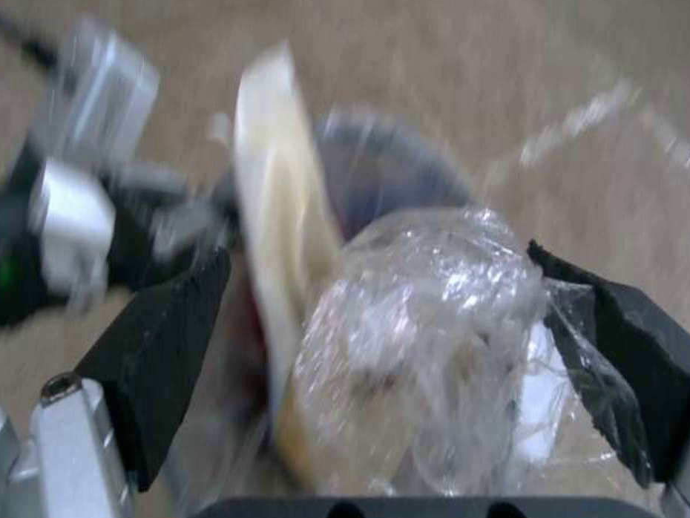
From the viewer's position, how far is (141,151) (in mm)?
709

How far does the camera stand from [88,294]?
0.618ft

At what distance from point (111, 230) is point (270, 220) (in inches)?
3.39

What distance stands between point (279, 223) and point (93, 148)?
103 millimetres

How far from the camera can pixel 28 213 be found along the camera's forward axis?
0.550 ft

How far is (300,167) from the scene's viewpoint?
0.794ft

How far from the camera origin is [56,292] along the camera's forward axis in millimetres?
177

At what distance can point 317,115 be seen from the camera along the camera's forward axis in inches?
31.62

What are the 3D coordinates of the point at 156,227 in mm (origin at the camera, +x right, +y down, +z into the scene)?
(-103, -13, 199)

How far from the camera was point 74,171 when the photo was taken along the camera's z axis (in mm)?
183

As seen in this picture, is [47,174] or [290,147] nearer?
[47,174]

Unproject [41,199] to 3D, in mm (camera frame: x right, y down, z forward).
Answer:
(-141, -21, 170)

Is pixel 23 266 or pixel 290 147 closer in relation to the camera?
pixel 23 266

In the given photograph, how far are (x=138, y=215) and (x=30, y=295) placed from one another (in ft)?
0.175

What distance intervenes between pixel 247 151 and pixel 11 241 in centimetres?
11.7

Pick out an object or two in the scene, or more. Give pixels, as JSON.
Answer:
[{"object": "clear plastic wad", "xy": [424, 343]}]

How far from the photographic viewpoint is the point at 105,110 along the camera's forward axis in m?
0.180
